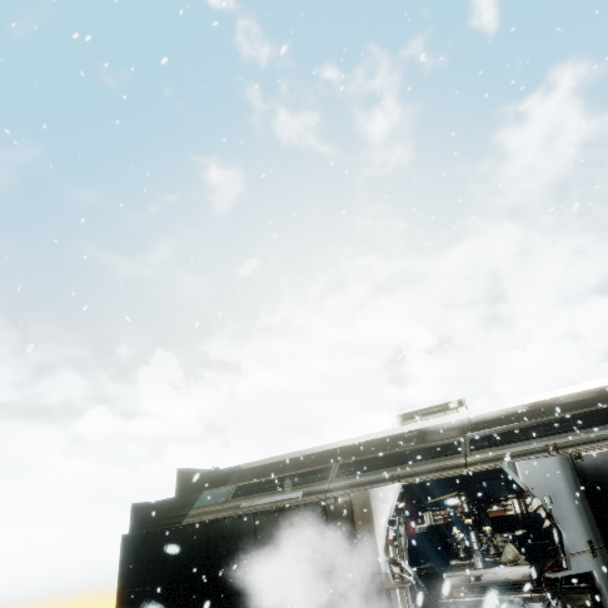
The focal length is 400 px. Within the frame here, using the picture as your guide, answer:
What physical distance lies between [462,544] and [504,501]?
2530 mm

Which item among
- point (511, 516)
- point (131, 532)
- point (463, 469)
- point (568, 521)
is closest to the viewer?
point (568, 521)

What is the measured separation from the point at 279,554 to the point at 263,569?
0.59 meters

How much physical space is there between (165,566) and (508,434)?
11092mm

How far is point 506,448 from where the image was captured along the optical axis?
8267mm

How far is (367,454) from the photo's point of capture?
1153 cm

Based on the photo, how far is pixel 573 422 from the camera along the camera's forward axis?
37.7 ft

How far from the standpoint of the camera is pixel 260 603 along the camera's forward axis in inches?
369

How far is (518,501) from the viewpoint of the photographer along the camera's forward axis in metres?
13.9

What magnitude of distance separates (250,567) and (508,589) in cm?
775

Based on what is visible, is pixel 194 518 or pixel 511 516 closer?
pixel 194 518

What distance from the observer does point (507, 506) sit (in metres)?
14.2

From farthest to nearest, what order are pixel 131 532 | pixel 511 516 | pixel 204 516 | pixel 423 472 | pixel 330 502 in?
1. pixel 511 516
2. pixel 131 532
3. pixel 204 516
4. pixel 330 502
5. pixel 423 472

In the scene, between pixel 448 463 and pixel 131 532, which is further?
pixel 131 532

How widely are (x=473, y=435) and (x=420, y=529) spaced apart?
951 centimetres

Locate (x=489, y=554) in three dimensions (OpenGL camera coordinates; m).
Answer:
(7.01, -9.56, -13.86)

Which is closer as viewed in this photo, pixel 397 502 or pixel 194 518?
pixel 397 502

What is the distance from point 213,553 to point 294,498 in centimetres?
269

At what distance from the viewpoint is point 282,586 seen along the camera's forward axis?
923 centimetres

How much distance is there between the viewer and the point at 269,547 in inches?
385

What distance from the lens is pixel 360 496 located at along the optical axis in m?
8.76

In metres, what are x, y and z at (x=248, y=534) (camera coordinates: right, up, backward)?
(-1.40, -6.12, -10.23)

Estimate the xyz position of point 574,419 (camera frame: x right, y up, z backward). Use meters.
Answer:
(8.39, -3.68, -11.41)
